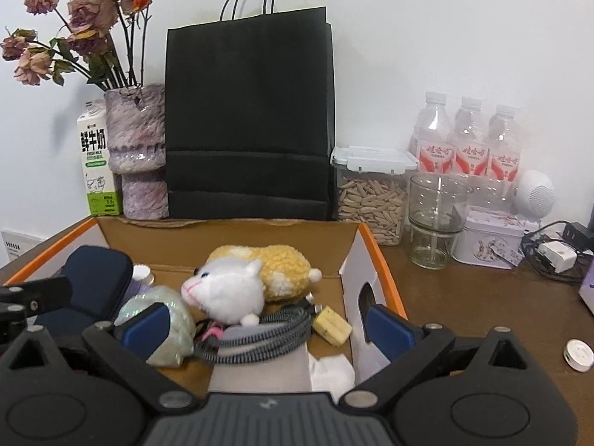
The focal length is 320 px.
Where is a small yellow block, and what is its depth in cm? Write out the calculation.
Pixel: (332, 324)
Opposite edges: (323, 337), (341, 316)
Apparent size = √((341 − 323)² + (337 − 316)²) = 28 px
Real size ≈ 2.3 cm
Depth = focal length × real size ÷ apparent size = 320 × 2.3 ÷ 28 = 26.3 cm
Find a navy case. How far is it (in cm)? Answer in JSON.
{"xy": [94, 281], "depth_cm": 24.0}
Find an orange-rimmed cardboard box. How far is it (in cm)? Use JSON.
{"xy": [390, 281], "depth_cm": 22.1}
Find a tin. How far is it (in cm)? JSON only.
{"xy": [490, 238], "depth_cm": 35.2}
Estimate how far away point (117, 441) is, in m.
0.040
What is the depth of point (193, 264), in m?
0.369
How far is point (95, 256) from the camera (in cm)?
25.8
